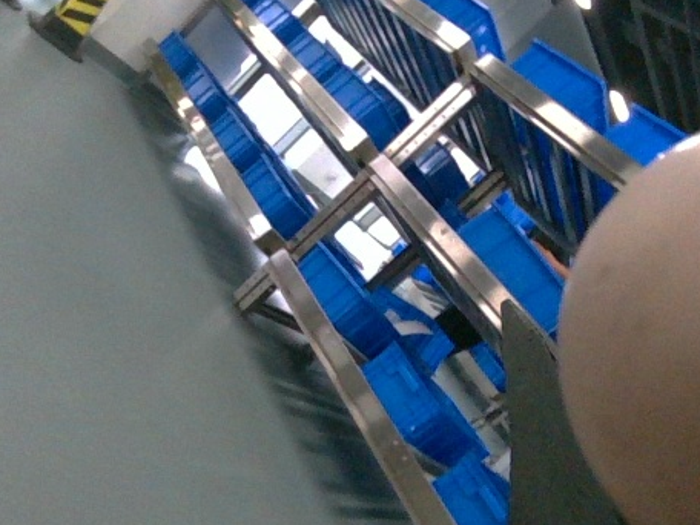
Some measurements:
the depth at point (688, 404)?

It's about 7.7 cm away.

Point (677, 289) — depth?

Around 8.0 cm.

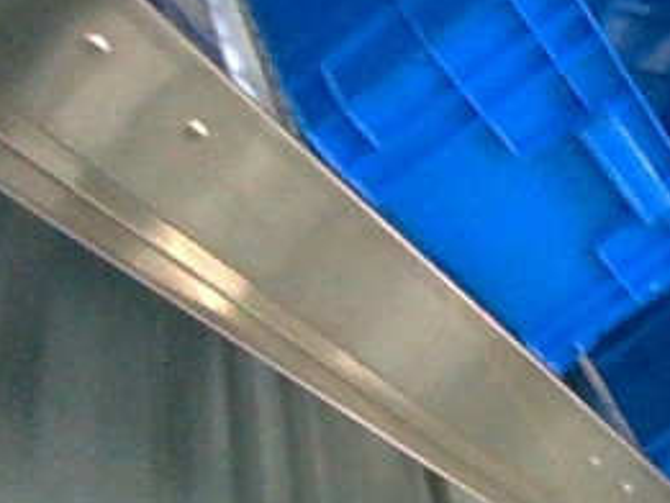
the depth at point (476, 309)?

It's about 60.9 cm away.

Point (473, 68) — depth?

Around 59.0 cm.

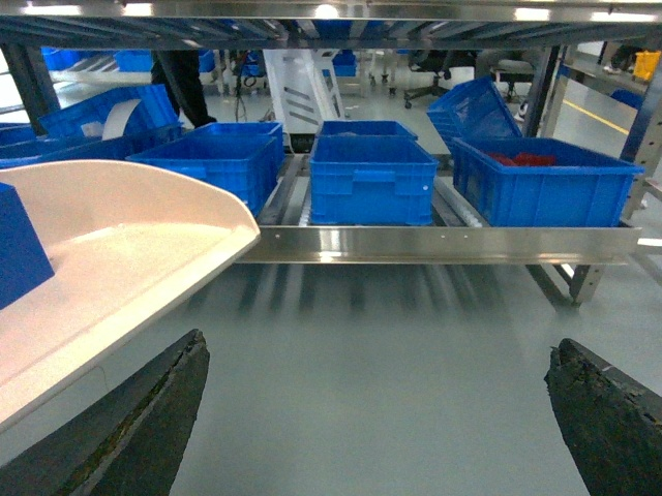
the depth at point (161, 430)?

It's about 7.9 cm away.

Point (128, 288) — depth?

Around 27.6 cm.

